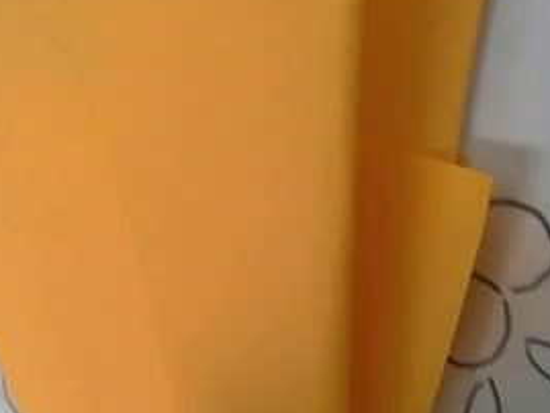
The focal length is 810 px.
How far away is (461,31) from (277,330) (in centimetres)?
3.3

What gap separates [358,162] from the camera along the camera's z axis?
7.7 centimetres

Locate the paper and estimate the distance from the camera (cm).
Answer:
[174,176], 8.6 cm

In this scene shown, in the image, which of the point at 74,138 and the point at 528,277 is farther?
the point at 74,138

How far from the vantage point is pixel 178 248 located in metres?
0.086

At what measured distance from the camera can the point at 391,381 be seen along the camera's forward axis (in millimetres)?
77

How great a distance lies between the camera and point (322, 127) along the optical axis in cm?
7.7

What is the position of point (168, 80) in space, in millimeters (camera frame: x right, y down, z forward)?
(-11, -13, 85)

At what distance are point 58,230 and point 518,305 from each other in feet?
0.181

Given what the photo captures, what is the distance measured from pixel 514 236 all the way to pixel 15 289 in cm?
6.3

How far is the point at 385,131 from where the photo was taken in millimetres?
76

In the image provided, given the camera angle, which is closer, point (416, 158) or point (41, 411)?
point (416, 158)

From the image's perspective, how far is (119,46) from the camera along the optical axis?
8.8 centimetres

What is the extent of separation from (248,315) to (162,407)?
0.018 meters

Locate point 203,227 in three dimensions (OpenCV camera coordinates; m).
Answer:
(-0.008, 0.002, 0.084)

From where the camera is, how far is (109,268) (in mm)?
95

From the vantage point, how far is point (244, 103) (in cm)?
8.1

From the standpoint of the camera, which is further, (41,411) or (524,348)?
(41,411)
